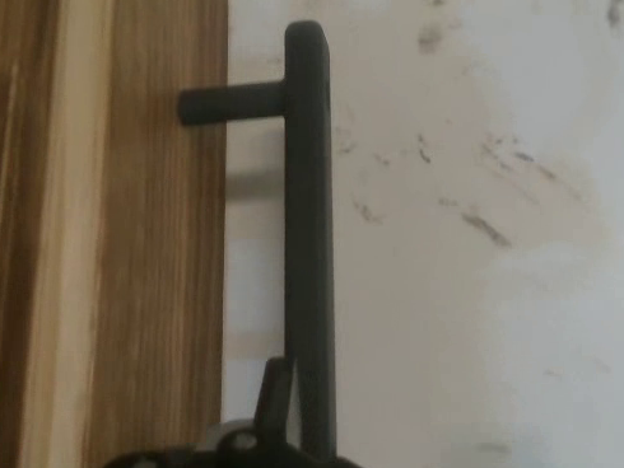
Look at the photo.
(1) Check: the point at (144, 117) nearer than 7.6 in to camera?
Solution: no
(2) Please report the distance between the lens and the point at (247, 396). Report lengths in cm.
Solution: 32.2
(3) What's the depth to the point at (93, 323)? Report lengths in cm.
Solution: 22.0
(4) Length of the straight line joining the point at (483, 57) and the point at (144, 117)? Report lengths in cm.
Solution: 15.8
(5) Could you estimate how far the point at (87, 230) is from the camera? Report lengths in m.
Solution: 0.222
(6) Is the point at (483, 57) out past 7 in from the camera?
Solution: yes
